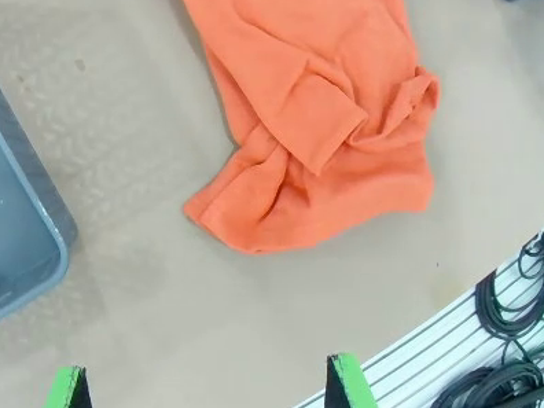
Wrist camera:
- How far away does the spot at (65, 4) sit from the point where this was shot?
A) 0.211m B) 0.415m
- B
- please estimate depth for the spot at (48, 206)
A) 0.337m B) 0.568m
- A
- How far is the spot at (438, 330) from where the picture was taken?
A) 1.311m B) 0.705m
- B
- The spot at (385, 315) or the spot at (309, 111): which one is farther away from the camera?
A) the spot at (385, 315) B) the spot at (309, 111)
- A
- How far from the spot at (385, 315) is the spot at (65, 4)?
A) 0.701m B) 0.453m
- B
